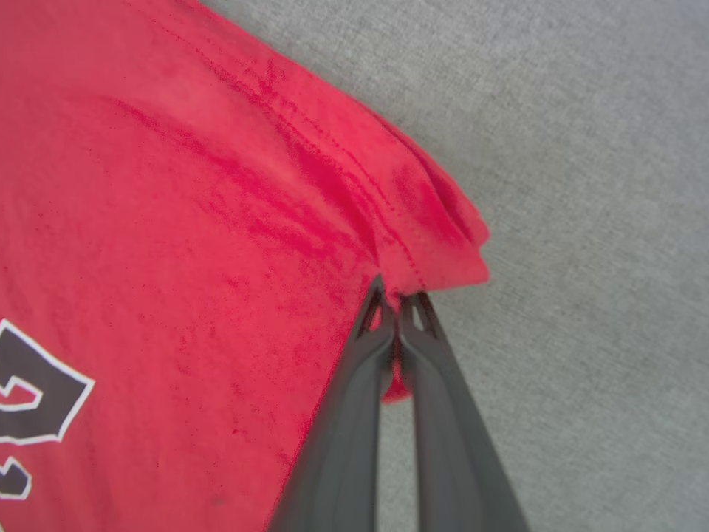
how far away is pixel (311,148) from the camera in this shot
[cm] Just the number. -> 13.0
Compute the depth of pixel (456,192) in camera coordinates. [cm] Just the number. -> 12.8
depth of pixel (77,465)
[cm] Just the number. -> 15.9
